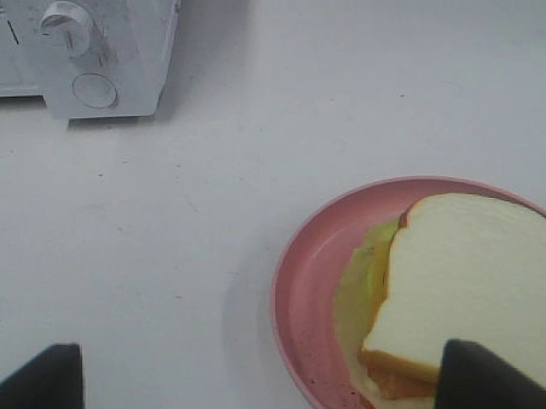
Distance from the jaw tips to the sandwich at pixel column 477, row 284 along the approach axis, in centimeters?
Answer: The sandwich at pixel column 477, row 284 is 21.2 cm ahead.
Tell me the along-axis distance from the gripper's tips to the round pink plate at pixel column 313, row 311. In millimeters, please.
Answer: Around 253 mm forward.
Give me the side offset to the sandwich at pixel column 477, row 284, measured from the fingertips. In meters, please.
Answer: Just about 0.131 m right.
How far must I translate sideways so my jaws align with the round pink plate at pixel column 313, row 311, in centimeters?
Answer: Just about 4.1 cm right.
